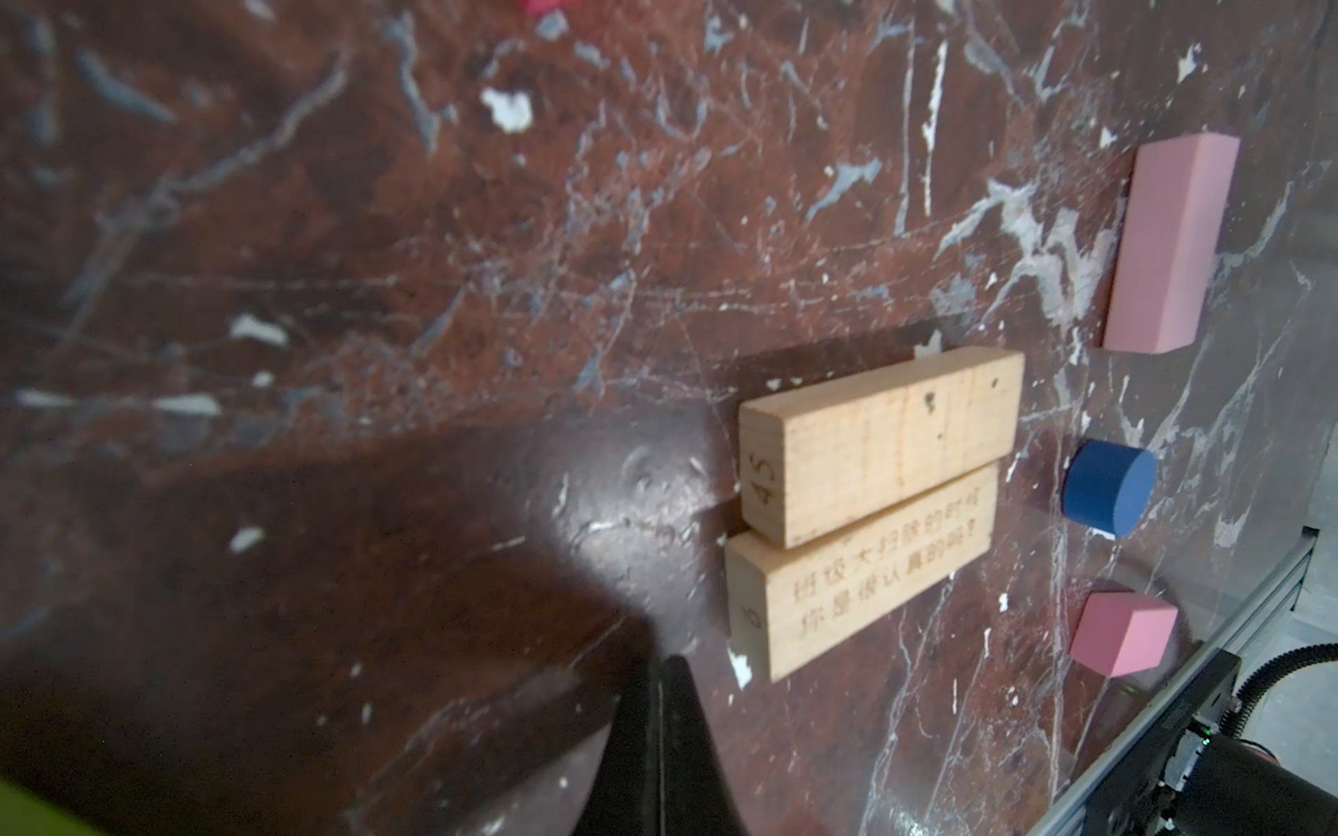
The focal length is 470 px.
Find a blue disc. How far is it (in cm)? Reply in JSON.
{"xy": [1112, 471], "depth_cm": 16.1}
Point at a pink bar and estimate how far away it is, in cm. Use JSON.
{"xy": [1182, 169], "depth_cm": 13.9}
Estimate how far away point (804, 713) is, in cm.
12.7
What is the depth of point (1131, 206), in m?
0.149
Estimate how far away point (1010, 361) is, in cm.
11.1
